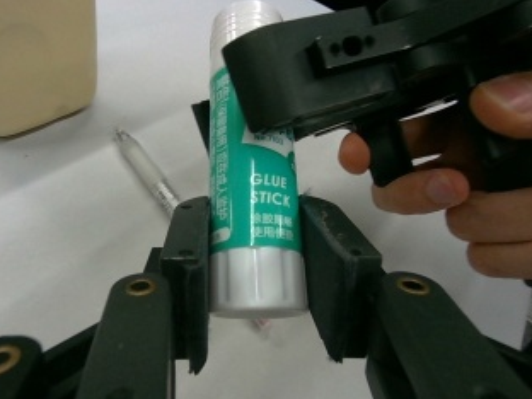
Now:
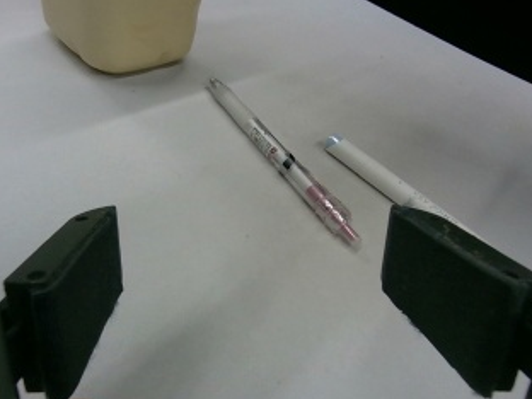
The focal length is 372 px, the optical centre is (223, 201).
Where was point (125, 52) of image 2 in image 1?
[9, 116]
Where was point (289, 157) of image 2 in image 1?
hidden
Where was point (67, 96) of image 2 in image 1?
out of view
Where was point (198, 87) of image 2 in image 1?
[105, 139]
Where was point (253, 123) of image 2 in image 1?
[160, 186]
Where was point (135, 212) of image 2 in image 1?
[13, 323]
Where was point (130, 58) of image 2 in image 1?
[17, 121]
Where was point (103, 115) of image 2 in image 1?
out of view
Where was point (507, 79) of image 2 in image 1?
hidden
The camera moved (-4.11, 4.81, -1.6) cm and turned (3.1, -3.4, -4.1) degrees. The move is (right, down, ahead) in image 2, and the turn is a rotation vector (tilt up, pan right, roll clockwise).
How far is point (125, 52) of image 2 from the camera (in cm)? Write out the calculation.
Same point in image 1: (9, 116)
Lens distortion: small
Without the rotation = (9, 116) rotated by (-3.1, 3.4, 4.1) degrees = (45, 126)
Parallax in x = 45 - 125 = -80 px
Pixels from centre = 45 - 223 = -178 px
Depth = (focal length · move right - pixels from centre · move ahead) / parallax = (372 · (-4.11) - (-178) · (-1.6)) / (-80) = (-1528.92 - 284.8) / (-80) = -1813.72 / (-80) = 22.7 cm
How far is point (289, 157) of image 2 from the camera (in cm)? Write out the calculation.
Same point in image 1: hidden, so can't triangulate
Depth by eye ≈ 21.1 cm
